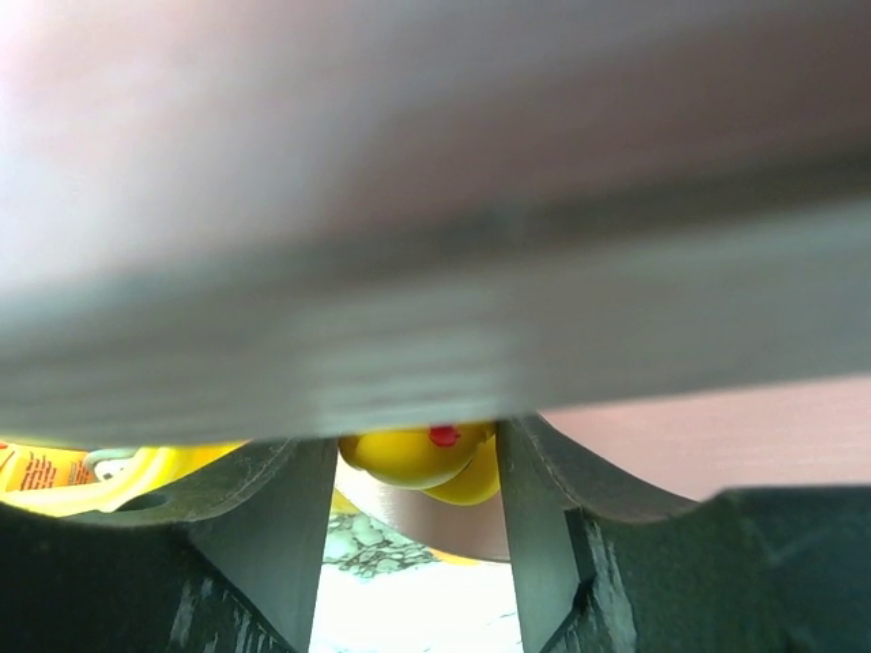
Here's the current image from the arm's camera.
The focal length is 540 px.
[request] In this image, is the yellow toy seen at (x=440, y=461) less than 0.5 in from the tips of the fingers?
[reply] no
